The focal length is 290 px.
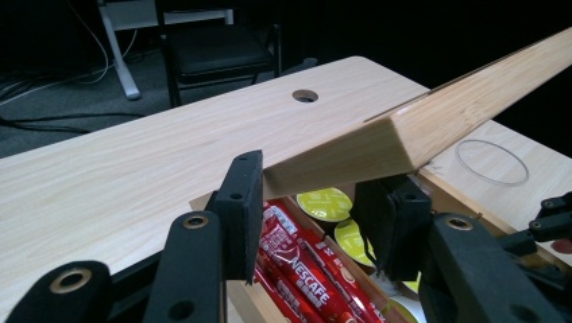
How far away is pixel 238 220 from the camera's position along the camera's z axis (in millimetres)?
76

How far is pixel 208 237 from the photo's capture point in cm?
6.5

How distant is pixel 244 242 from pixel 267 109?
1.486 ft

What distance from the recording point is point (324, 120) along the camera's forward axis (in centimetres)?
50.5

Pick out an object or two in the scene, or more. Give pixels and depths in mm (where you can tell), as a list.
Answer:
- light wooden tabletop (136, 167): 390 mm
- clear round ring (493, 162)

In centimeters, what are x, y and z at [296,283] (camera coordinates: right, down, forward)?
(0.7, 8.9, 21.3)

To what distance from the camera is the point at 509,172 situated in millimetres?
320

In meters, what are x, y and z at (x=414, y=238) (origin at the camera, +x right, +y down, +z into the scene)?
(0.033, 0.020, 0.076)

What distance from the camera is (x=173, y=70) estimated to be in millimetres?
1104

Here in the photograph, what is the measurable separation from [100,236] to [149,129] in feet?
0.626

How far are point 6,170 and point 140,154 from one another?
15.9 cm

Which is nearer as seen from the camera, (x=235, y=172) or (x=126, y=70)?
(x=235, y=172)

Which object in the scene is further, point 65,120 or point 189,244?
point 65,120

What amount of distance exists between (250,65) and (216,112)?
0.720 m

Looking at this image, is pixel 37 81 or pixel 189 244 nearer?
pixel 189 244

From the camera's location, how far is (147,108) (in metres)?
1.613

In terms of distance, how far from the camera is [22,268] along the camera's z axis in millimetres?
281

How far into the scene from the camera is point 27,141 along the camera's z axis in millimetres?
1327
